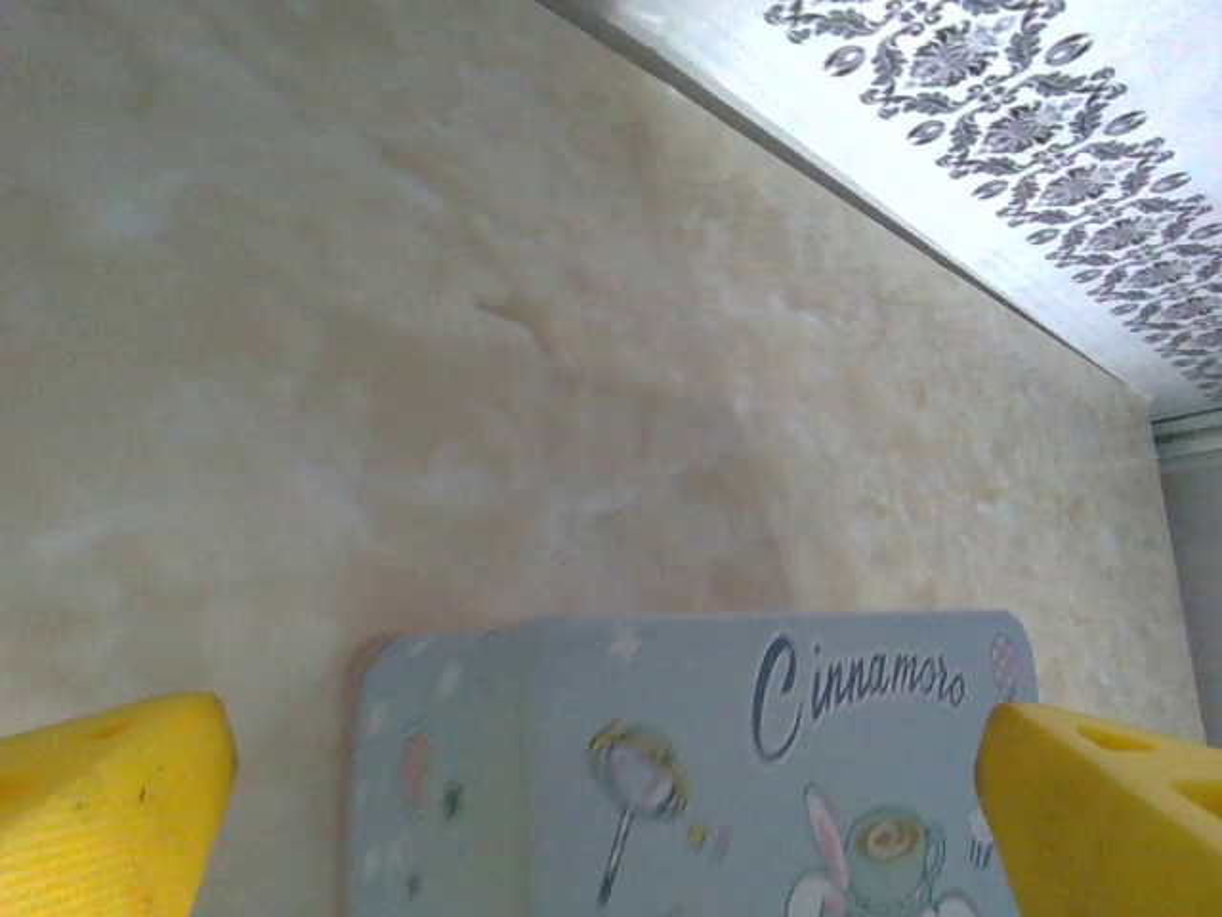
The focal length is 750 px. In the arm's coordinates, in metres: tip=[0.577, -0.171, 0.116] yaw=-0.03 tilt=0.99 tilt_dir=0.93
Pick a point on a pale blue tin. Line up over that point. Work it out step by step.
Pale blue tin: at (688, 784)
Spot straight below the gripper: (487, 731)
Offset right in the picture ~ 0.033 m
Offset up in the picture ~ -0.009 m
Picture right, in the arm's axes = (cos(yaw), sin(yaw)) = (cos(-0.03), sin(-0.03)) = (1.000, -0.030)
Picture up, in the arm's axes = (-sin(yaw), cos(yaw)) = (0.030, 1.000)
Move = offset right * picture right + offset up * picture up = 0.033 * (1.000, -0.030) + (-0.009) * (0.030, 1.000) = (0.033, -0.010) m
Target = tip + move = (0.577, -0.171) + (0.033, -0.010) = (0.610, -0.181) m
Length of the move = sqrt(0.033**2 + (-0.010)**2) = 0.034 m
Lined up before the move (within 0.02 m)? 0.034 >= 0.02, so no
